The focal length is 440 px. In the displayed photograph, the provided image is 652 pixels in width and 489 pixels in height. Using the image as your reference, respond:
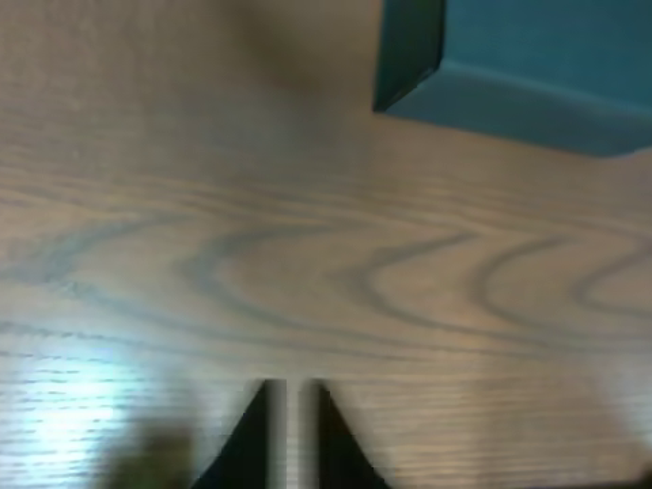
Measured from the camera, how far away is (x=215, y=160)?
28.9 centimetres

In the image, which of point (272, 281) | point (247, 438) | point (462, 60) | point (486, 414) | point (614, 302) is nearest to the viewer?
point (247, 438)

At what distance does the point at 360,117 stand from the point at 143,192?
0.529 feet

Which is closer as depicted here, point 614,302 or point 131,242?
point 131,242

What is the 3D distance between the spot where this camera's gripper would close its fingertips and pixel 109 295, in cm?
21.2

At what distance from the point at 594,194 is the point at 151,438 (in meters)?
0.39

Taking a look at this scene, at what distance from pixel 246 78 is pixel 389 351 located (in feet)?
0.71

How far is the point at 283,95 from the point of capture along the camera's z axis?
0.31m

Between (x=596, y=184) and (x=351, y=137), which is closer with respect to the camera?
(x=351, y=137)

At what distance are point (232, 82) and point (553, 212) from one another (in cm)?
27.3

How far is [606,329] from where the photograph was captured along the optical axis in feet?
1.26

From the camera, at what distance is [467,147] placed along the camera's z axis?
351 millimetres

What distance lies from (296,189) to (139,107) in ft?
0.38

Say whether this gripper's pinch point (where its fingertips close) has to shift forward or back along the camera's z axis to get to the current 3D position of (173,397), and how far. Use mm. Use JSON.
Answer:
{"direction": "forward", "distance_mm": 179}

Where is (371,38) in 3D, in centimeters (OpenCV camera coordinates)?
(3.3, -15.3, 33.0)

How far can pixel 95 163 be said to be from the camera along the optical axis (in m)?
0.27

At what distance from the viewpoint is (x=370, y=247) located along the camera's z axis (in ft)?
1.05

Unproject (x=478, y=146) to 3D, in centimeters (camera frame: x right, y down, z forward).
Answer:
(11.8, -7.7, 35.4)

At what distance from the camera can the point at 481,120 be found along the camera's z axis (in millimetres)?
326

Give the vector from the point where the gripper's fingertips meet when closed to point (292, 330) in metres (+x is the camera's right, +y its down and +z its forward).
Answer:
(-0.015, 0.025, 0.206)

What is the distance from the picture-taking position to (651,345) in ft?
1.31

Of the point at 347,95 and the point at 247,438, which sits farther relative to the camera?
the point at 347,95

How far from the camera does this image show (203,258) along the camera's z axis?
0.28 m

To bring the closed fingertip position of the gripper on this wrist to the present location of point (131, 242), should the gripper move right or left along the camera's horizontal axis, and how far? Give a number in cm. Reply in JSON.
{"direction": "left", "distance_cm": 11.5}

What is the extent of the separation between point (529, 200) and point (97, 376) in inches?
13.46

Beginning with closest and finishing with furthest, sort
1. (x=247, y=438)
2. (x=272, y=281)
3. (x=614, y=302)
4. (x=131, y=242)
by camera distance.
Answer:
(x=247, y=438) → (x=131, y=242) → (x=272, y=281) → (x=614, y=302)

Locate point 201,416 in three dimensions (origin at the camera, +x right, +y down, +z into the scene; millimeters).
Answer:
(-81, 111, 279)
